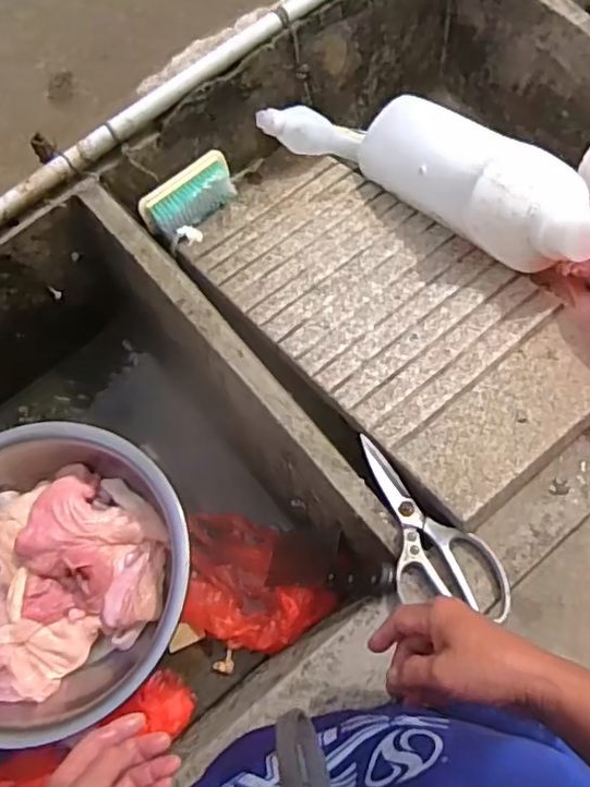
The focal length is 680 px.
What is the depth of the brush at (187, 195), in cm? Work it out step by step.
Opposite edges: (146, 226), (229, 169)
Actual size across the line of sight: about 13.1 cm
Size in the image = sqrt((229 - 146)^2 + (226 - 169)^2) = 101 px
Distance = focal length * actual size / size in the image = 680 * 13.1 / 101 = 88.2 cm
